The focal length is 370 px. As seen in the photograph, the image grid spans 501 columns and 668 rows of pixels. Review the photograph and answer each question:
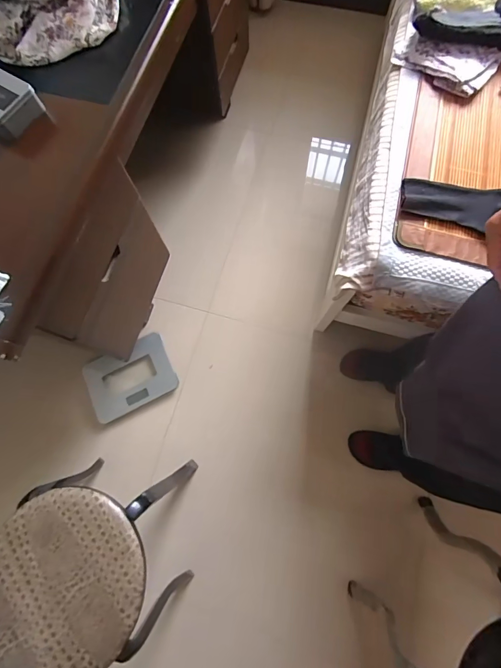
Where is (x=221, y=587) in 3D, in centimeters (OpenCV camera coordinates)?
(-9.0, 78.2, 127.0)

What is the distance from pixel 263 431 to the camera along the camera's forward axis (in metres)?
1.714

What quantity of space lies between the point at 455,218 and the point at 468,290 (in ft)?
0.544

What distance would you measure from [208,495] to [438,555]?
0.820 meters

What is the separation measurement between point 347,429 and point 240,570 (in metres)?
0.681

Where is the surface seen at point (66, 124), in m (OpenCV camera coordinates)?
(-0.327, -0.376, 0.608)

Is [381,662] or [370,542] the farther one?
[370,542]

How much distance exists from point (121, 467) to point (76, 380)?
0.671 m

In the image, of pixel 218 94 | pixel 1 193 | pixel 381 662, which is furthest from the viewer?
pixel 218 94

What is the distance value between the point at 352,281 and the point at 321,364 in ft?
3.253

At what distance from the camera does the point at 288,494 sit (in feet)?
5.075

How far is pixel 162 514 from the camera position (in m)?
1.389

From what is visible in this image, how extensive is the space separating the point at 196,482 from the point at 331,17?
7.485 ft

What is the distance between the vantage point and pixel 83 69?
0.794 metres

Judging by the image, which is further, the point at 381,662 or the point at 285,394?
the point at 285,394

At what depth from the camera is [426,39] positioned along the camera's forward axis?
877 mm

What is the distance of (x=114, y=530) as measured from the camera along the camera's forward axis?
73.2 centimetres

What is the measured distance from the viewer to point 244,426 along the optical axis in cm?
170.3

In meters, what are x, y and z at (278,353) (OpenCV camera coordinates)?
(0.146, 0.083, 1.901)

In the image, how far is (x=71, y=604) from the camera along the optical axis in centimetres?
71.1

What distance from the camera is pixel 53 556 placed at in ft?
2.384

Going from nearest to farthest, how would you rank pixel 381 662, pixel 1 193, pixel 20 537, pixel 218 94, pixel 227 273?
pixel 1 193 < pixel 20 537 < pixel 381 662 < pixel 218 94 < pixel 227 273

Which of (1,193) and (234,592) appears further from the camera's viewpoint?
(234,592)
